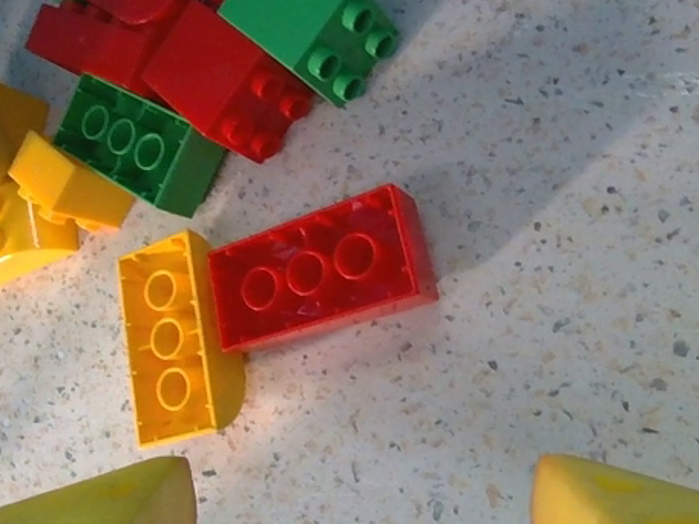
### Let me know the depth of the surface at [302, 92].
19.7 cm

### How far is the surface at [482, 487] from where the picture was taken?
16.2 cm

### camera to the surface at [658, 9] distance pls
16.0 cm

